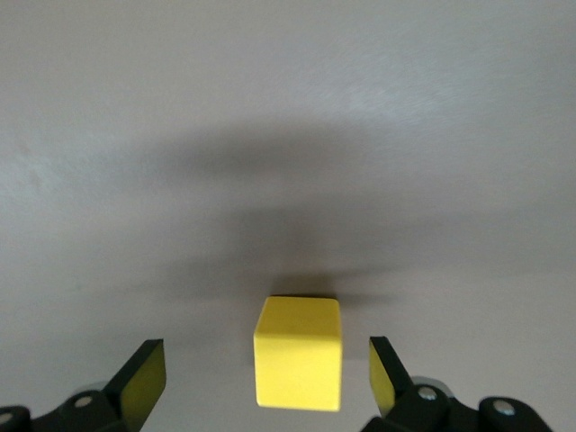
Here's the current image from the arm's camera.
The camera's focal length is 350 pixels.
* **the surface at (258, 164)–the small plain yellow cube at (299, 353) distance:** 11.5 cm
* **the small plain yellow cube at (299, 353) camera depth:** 20.0 cm
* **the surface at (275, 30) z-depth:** 19.5 cm
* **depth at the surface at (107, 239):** 23.9 cm
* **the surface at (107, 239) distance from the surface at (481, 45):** 26.0 cm
